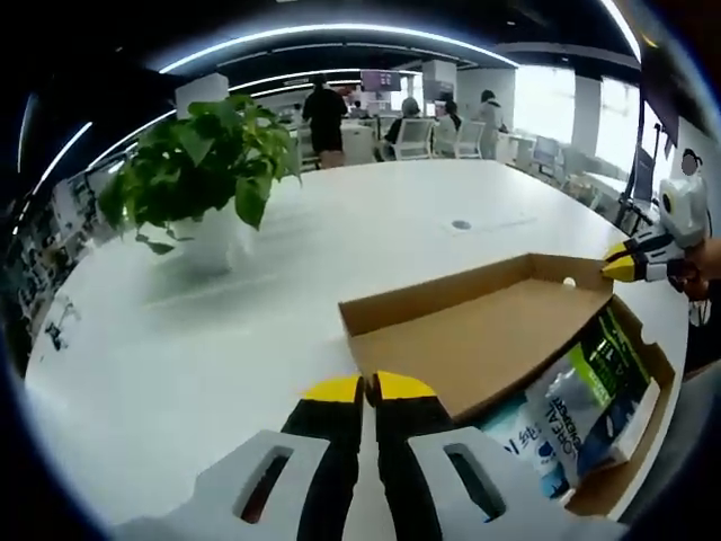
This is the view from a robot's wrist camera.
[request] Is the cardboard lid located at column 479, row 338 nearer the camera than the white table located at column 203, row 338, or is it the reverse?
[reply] The cardboard lid
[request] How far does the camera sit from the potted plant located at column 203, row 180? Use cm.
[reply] Around 24.6 centimetres
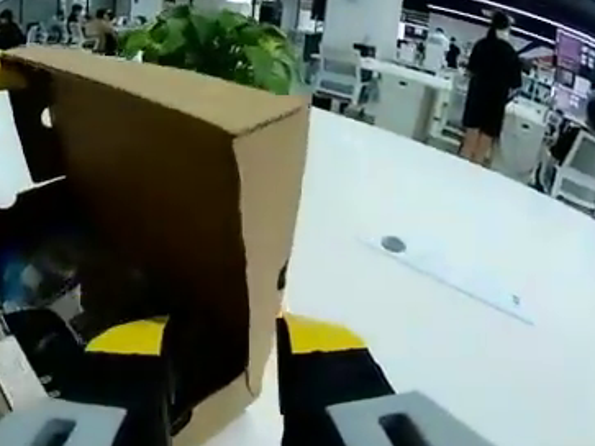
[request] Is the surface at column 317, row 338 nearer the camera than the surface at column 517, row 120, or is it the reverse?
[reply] The surface at column 317, row 338
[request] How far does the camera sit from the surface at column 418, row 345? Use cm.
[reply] Around 34.4 centimetres
